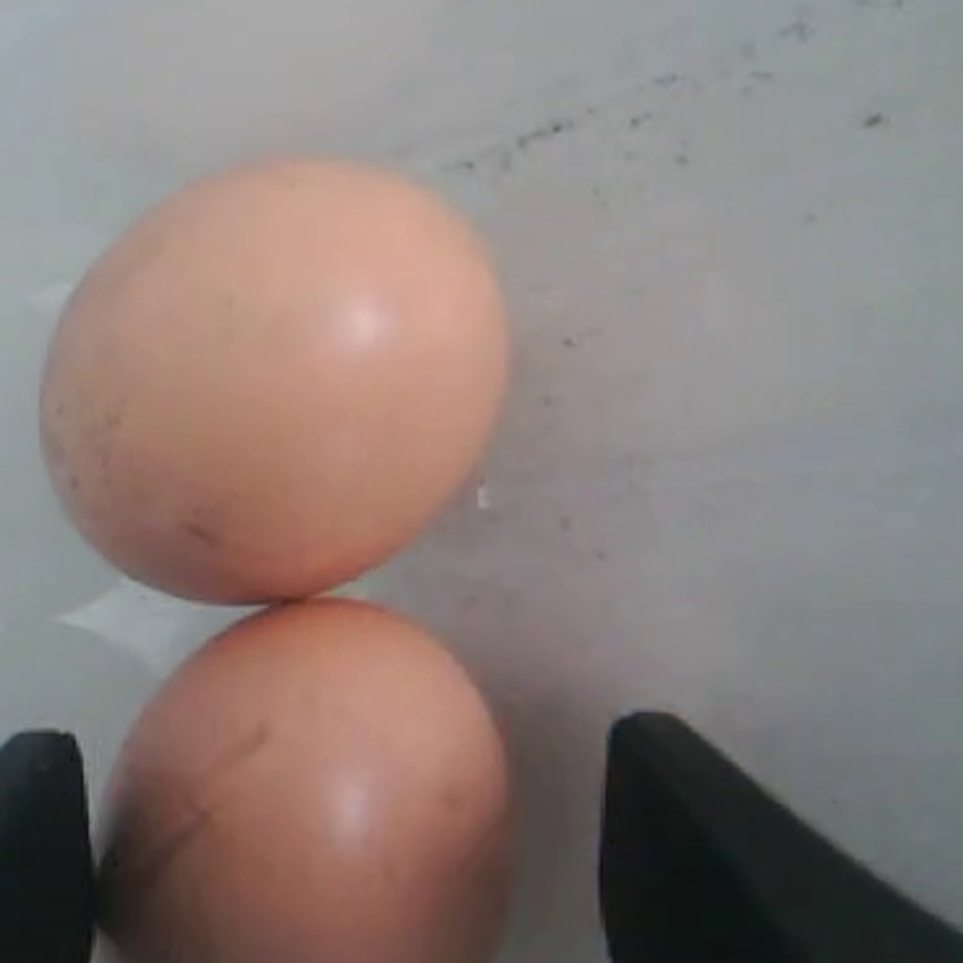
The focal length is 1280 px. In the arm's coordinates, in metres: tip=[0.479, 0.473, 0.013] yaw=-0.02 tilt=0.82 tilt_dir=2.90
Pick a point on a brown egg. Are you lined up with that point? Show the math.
Brown egg: at (306, 870)
Where the gripper would land, going straight down: (344, 822)
Offset right in the image ≈ 0.007 m, after correcting for the viewing angle (in raw pixels, the point is left of the landing spot)
Offset up in the image ≈ 0.002 m
Image right, in the arm's axes = (cos(yaw), sin(yaw)) = (cos(-0.02), sin(-0.02)) = (1.000, -0.020)
Image up, in the arm's axes = (-sin(yaw), cos(yaw)) = (0.020, 1.000)
Move = offset right × image right + offset up × image up = 0.007 × (1.000, -0.020) + 0.002 × (0.020, 1.000) = (0.007, 0.002) m
New position = tip + move = (0.479, 0.473) + (0.007, 0.002) = (0.486, 0.475) m
Length of the move = √(0.007² + 0.002²) = 0.007 m
Lined up (within 0.02 m)? 0.007 < 0.02, so yes
